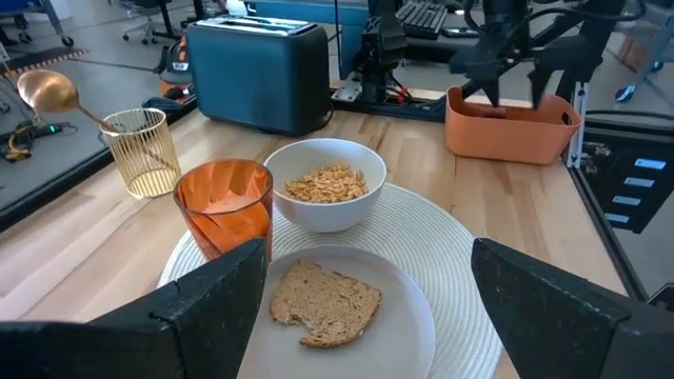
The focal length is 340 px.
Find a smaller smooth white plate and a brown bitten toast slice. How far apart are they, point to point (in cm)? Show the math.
Smaller smooth white plate: at (405, 315), depth ~ 32.2 cm
Brown bitten toast slice: at (323, 301), depth ~ 32.8 cm
Gap in the image plane ~ 7.9 cm
Depth gap = 32.8 - 32.2 = 0.6 cm
Straight-line distance = sqrt(gap in the image plane**2 + depth gap**2) = sqrt(7.9**2 + 0.6**2) = 7.9 cm
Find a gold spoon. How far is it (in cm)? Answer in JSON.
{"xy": [47, 94], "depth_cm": 39.1}
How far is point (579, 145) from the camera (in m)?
0.565
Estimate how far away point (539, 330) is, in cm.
7.6
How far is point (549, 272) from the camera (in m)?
0.080
